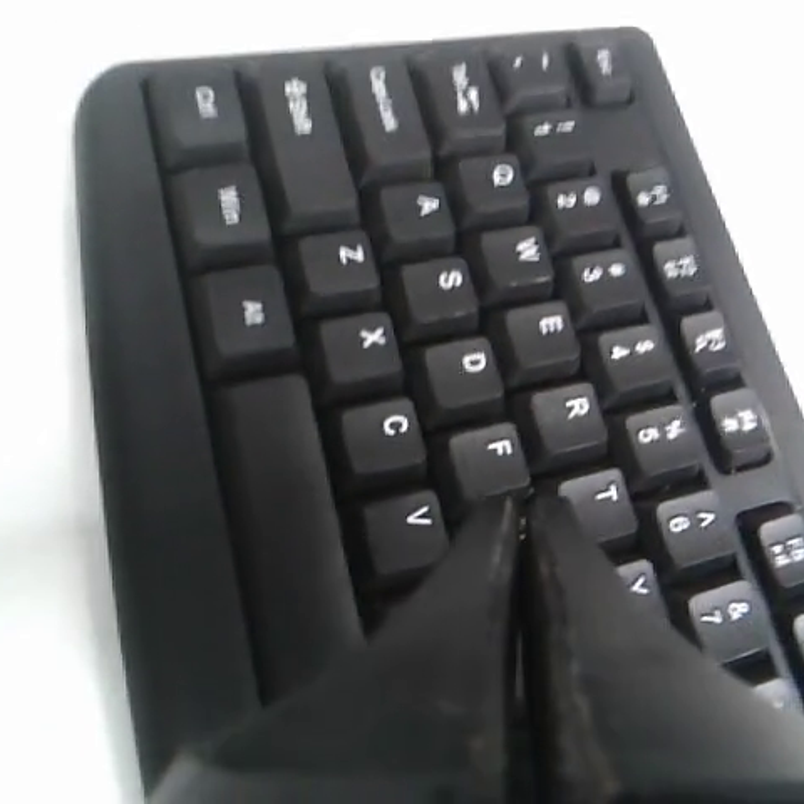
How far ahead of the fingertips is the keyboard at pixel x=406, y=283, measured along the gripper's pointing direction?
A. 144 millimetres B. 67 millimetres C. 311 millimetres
B
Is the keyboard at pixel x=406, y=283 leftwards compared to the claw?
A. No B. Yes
B
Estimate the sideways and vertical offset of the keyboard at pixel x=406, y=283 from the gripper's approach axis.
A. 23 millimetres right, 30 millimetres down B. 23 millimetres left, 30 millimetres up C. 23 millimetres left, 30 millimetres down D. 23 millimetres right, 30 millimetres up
B
